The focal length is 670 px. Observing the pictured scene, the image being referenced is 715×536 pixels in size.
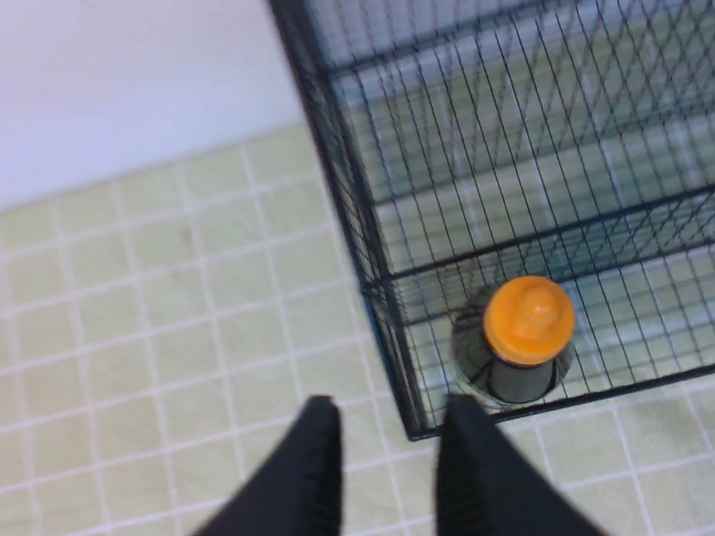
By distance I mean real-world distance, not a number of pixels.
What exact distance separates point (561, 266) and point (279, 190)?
0.196m

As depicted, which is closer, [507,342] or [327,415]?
[327,415]

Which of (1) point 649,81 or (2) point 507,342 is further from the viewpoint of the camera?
(1) point 649,81

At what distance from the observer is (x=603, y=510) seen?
1.305ft

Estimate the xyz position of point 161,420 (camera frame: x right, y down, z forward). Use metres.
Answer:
(-0.130, 0.101, 0.451)

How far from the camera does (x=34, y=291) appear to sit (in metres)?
0.482

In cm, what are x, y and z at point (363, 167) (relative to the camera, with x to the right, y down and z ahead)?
(0.4, -6.9, 45.8)

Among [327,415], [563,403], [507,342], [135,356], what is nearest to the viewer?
[327,415]

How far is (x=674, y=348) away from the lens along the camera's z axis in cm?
41.1

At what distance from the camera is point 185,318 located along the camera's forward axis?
46.1 centimetres

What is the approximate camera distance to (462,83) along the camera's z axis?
46.1cm

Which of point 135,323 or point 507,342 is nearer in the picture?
point 507,342

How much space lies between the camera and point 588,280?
1.393ft

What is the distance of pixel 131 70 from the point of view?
1.222 feet

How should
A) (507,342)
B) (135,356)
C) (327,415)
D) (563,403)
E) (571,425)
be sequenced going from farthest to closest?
(135,356), (571,425), (563,403), (507,342), (327,415)

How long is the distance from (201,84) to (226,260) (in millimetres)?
121

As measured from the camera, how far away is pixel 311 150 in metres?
0.467

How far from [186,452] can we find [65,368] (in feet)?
0.343

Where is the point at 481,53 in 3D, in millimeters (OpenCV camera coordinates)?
(85, -147, 460)

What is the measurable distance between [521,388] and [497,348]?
0.155 ft

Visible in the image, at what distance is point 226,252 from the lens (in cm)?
46.4

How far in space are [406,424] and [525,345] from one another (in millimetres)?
147

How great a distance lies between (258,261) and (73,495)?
196mm
